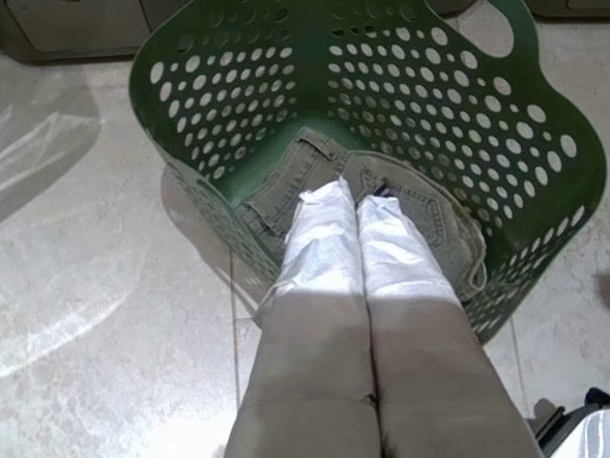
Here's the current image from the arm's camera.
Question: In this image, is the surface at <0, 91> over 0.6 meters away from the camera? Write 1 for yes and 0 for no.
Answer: 1

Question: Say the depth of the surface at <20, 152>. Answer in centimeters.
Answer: Roughly 88.0 centimeters.

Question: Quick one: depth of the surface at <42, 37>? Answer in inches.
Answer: Roughly 33.6 inches.

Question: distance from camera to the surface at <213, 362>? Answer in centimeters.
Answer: Roughly 79.0 centimeters.

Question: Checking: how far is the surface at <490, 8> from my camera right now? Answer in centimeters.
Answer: Roughly 95.9 centimeters.

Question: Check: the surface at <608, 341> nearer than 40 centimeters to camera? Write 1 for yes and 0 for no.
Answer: 0

